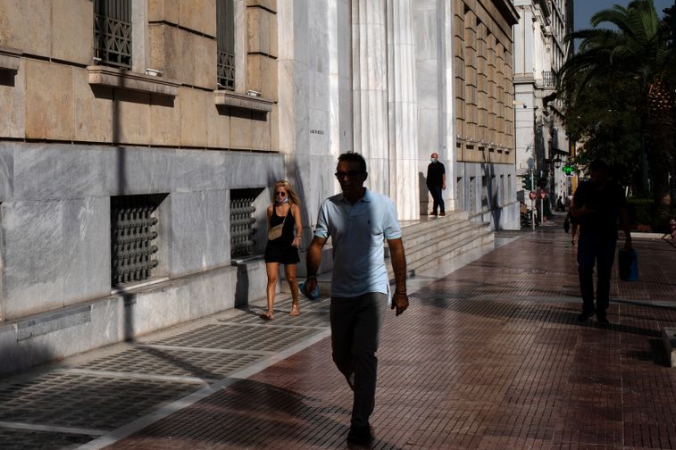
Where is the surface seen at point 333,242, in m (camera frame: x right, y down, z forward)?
(-0.03, 0.12, 7.32)

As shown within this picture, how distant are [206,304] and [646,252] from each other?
16.2m

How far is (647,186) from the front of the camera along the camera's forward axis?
5540 centimetres

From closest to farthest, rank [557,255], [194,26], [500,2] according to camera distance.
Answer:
1. [194,26]
2. [557,255]
3. [500,2]

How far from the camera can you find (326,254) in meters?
18.0

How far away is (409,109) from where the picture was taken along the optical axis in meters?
26.5

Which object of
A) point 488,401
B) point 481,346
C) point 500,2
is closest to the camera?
point 488,401

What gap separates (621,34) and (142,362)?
35488 mm

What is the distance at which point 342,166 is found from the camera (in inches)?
282

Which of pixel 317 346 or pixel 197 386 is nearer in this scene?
pixel 197 386

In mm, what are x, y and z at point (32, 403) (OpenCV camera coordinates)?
(-2368, 1381, 8146)

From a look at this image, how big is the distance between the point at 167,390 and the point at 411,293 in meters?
8.17

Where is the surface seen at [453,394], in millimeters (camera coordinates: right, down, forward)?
(932, 1369, 8485)

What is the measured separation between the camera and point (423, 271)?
20528mm

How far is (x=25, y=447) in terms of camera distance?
265 inches

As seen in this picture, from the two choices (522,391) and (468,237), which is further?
(468,237)

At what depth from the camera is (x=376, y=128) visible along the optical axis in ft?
76.7

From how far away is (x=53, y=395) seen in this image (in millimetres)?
8411

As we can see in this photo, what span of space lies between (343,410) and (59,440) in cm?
215

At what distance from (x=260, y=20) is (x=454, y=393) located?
9.08m

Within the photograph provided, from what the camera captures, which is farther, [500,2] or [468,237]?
[500,2]

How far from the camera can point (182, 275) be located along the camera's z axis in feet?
43.4

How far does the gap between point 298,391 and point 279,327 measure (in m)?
3.89
